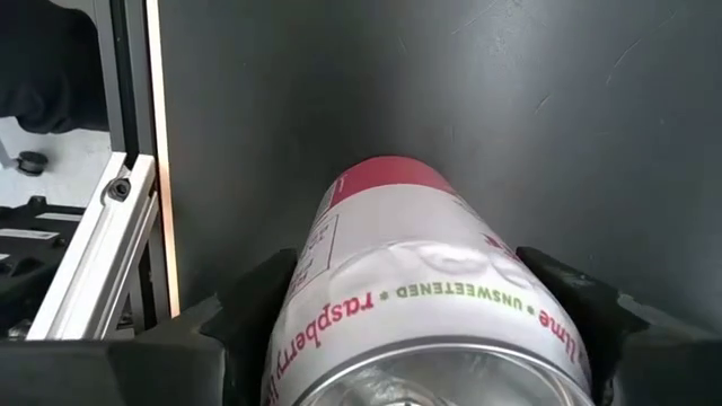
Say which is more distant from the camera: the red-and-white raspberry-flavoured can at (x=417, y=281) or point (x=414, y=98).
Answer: Point (x=414, y=98).
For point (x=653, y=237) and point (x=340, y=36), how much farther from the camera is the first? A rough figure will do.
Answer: Roughly 24 mm.
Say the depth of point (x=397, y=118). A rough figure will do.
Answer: Roughly 147 mm.
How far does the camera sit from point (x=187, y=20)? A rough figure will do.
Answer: Roughly 137 mm.
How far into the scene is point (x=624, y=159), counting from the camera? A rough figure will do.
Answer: Roughly 152 mm.
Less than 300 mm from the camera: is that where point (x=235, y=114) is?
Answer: Yes.
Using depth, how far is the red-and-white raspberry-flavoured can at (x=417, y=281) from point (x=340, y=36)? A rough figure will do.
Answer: Roughly 110 mm.
